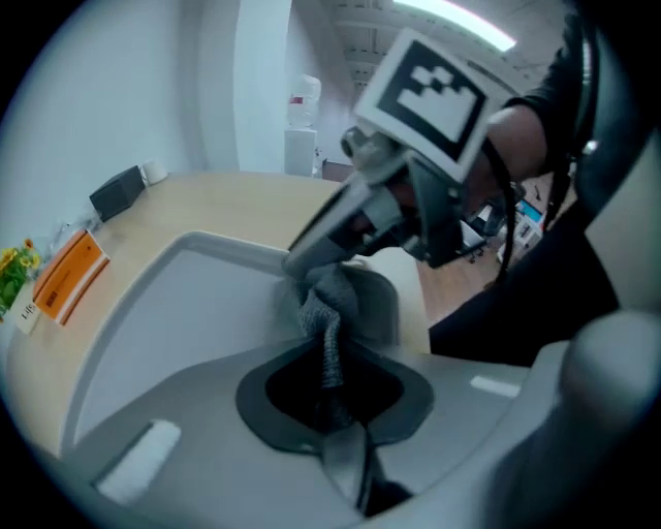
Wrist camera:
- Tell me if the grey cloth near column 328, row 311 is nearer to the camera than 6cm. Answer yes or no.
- No.
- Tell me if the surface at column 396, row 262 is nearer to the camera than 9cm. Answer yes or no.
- No.
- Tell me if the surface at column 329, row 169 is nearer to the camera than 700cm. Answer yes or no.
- Yes.
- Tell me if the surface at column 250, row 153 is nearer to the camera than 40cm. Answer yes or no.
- No.
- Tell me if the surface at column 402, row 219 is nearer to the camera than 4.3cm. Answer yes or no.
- No.
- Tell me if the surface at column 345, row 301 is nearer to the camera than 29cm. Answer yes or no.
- Yes.
